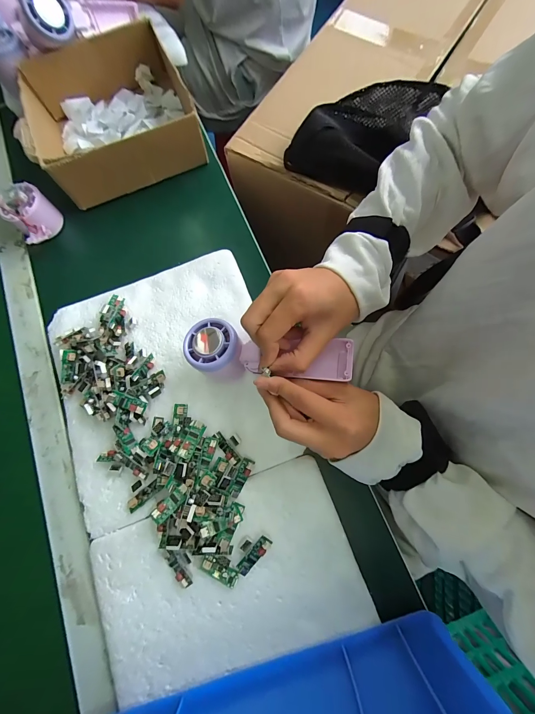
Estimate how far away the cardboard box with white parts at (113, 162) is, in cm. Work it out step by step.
Edges: (32, 143), (184, 85)
True size ≈ 23.3 cm
Size in pixels = √((184 - 32)² + (143 - 85)²) = 163 px
Focal length ≈ 300 px
Distance from the camera = focal length × true size / size in pixels = 300 × 23.3 / 163 = 42.9 cm
